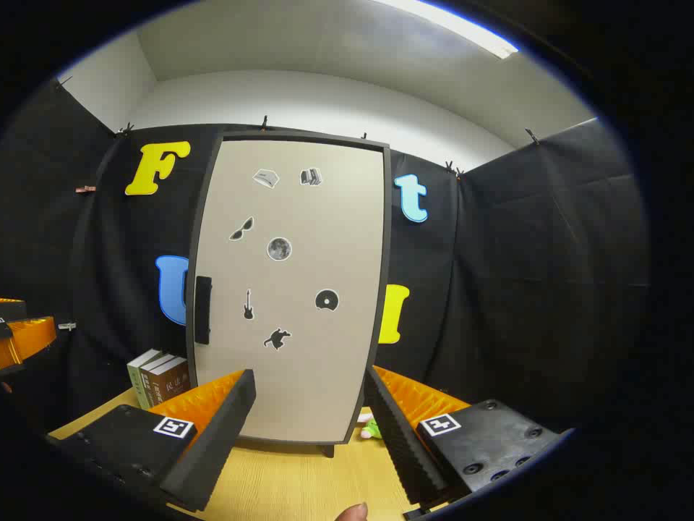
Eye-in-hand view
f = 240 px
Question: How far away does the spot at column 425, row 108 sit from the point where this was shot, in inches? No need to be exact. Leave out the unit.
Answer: 66

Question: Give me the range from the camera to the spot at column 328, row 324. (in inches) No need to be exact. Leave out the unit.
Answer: 17

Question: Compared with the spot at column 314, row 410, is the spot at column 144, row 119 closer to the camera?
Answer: Nope

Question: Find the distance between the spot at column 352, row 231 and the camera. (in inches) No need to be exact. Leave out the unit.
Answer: 18

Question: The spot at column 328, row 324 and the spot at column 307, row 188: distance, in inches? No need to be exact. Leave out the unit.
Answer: 12

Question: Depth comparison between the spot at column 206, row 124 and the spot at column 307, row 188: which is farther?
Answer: spot at column 206, row 124

